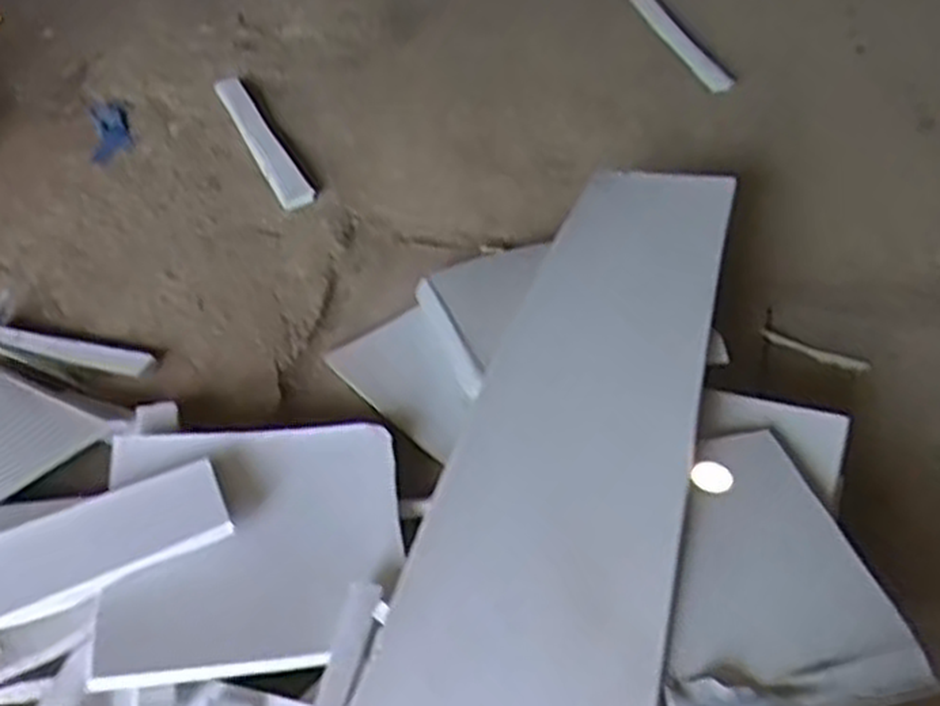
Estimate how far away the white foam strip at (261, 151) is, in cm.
112.4
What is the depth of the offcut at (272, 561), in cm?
68.5
